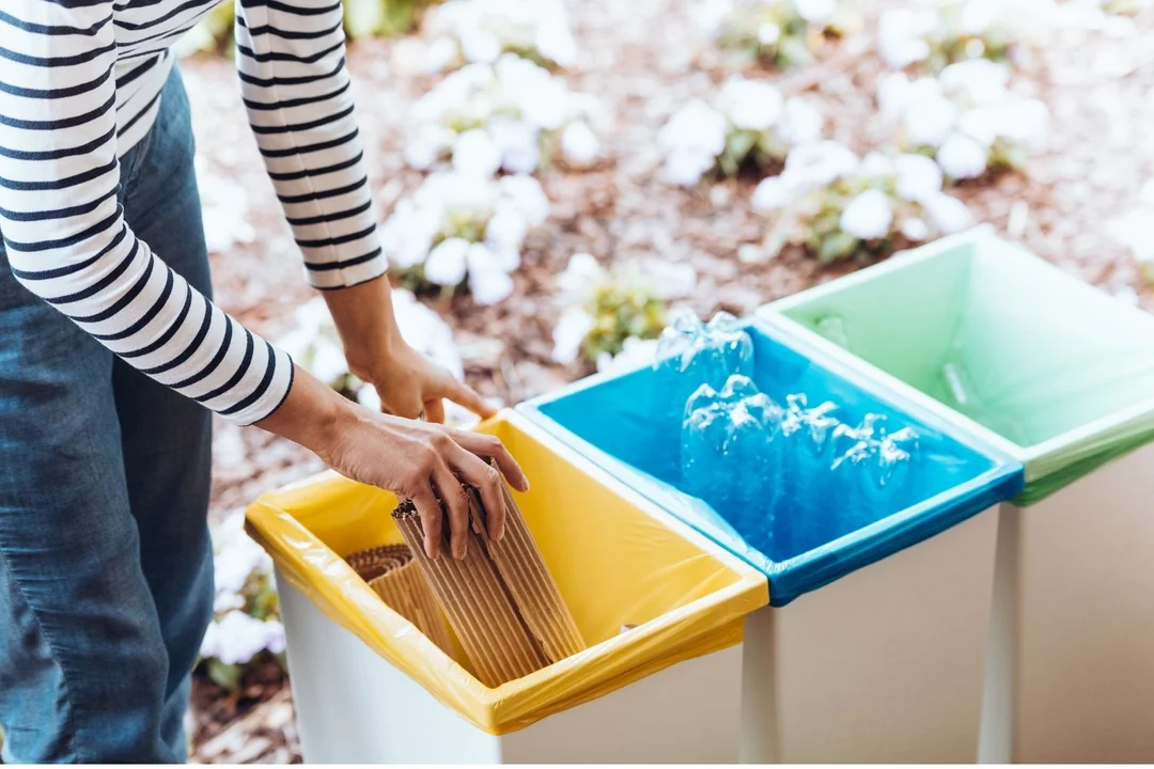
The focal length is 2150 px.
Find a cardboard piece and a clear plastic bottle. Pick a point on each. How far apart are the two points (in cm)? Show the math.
Cardboard piece: pixel (496, 596), depth ≈ 150.5 cm
Clear plastic bottle: pixel (733, 453), depth ≈ 166.7 cm
Difference across the image ≈ 20.1 cm
Depth difference = 166.7 - 150.5 = 16.2 cm
Distance = √(difference across the image² + depth difference²) = √(20.1² + 16.2²) = 25.8 cm
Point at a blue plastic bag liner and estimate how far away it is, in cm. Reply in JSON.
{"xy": [801, 483], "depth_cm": 171.8}
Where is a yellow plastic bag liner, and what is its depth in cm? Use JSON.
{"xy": [579, 554], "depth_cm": 167.3}
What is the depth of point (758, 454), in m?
1.677
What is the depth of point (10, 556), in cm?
148.1
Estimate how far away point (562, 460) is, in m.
1.645
